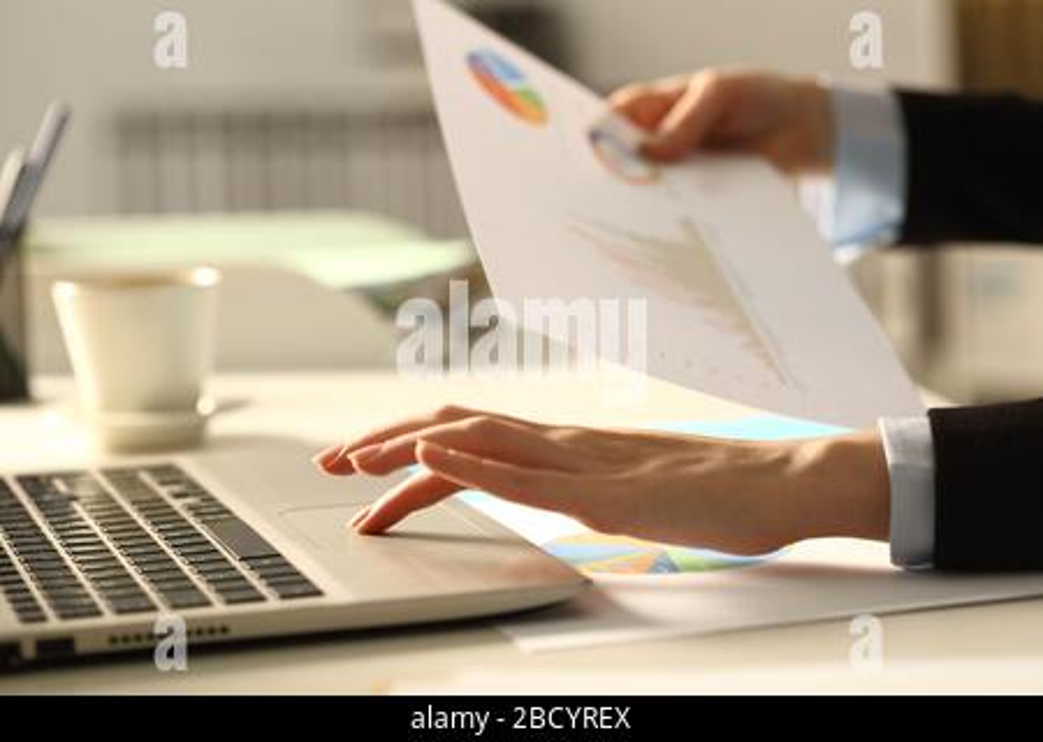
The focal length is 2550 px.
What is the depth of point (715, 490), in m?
0.861
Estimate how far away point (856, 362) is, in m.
1.024
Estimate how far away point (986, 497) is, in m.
0.863
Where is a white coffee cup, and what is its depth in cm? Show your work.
Location: (140, 351)
Opposite edges: (133, 274), (149, 446)
Apparent size = √((149 - 133)² + (446 - 274)²) = 173 px
Physical size ≈ 7.8 cm
Distance = focal length · physical size / apparent size = 2550 · 7.8 / 173 = 115.0 cm
